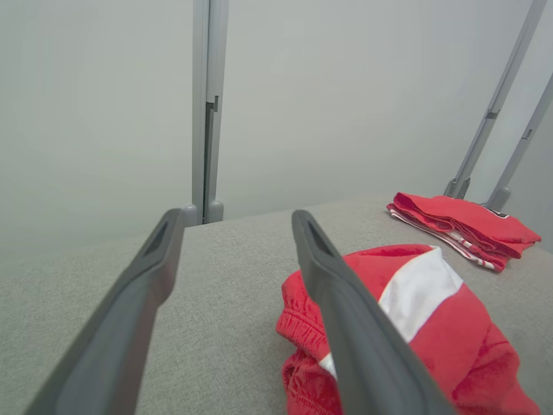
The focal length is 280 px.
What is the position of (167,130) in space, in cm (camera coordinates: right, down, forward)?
(-23.1, -16.4, 57.6)

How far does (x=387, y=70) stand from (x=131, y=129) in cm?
67.8

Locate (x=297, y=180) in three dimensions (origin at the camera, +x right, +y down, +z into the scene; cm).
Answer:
(5.9, -8.0, 82.9)

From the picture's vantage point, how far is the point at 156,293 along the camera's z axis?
7.6cm

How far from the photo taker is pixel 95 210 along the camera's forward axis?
1.895 ft

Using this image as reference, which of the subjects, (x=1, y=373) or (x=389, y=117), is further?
(x=389, y=117)

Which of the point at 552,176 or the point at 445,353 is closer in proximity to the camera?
the point at 445,353

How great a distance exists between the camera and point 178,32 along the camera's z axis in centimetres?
49.9

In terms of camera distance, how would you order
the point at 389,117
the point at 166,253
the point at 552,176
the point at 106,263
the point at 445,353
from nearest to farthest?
the point at 166,253 → the point at 445,353 → the point at 106,263 → the point at 389,117 → the point at 552,176

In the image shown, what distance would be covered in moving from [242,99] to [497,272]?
0.55m

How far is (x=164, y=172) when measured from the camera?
2.021 ft

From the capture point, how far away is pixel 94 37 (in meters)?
0.44

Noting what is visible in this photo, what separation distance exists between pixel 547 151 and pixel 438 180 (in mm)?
340

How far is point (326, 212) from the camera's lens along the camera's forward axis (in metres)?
0.50

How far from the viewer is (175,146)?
23.70 inches

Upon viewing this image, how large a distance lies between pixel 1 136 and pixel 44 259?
0.986ft

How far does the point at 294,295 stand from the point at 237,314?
0.295 ft

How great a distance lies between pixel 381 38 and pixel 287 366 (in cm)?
79.9

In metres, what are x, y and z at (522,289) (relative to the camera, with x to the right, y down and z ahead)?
(0.312, 0.105, 0.386)

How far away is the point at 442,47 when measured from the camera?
83.9 centimetres

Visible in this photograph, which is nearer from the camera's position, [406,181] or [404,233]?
[404,233]

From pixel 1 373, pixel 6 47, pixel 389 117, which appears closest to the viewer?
pixel 1 373

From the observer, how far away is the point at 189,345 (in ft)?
0.78
